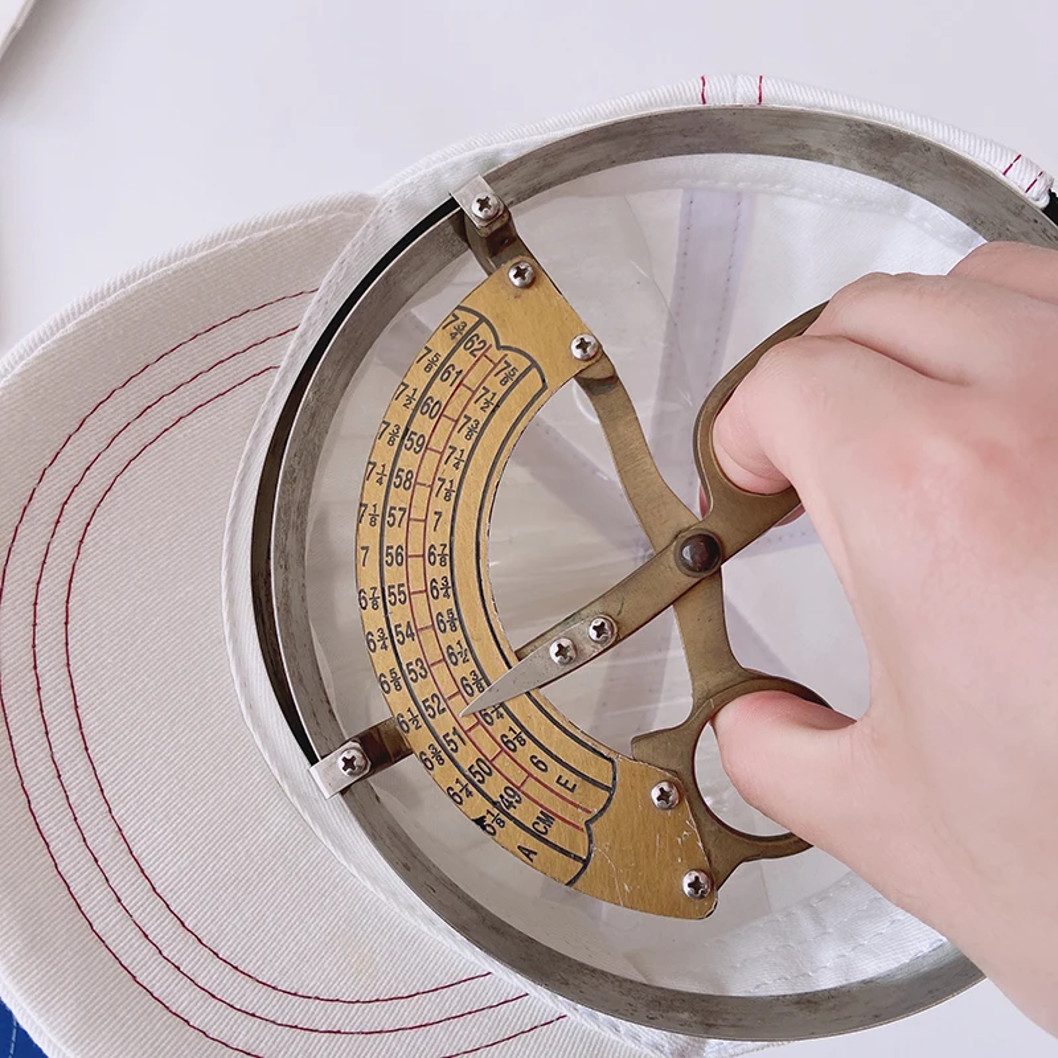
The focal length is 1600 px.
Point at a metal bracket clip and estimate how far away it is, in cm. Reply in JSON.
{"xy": [360, 758], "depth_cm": 29.6}
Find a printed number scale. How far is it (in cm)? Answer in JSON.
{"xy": [464, 630], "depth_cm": 28.6}
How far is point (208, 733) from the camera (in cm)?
31.4
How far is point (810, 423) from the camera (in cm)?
22.4
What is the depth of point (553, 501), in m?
0.338
